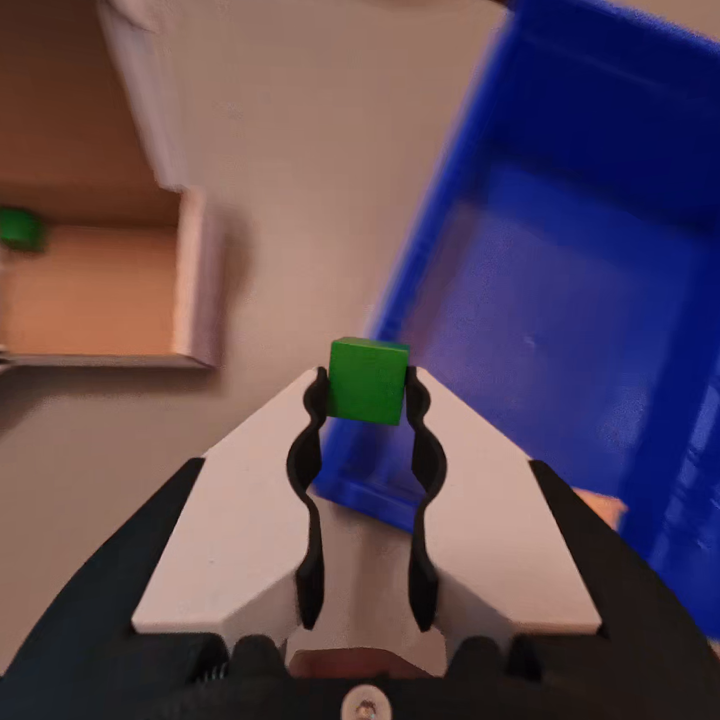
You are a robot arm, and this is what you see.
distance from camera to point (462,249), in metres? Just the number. 0.325
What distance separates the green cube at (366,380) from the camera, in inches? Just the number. 5.6
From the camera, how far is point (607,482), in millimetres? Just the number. 293
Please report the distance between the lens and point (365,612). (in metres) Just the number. 0.278
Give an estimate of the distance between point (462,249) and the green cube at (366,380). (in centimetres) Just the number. 21.5
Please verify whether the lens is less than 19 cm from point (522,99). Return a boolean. false
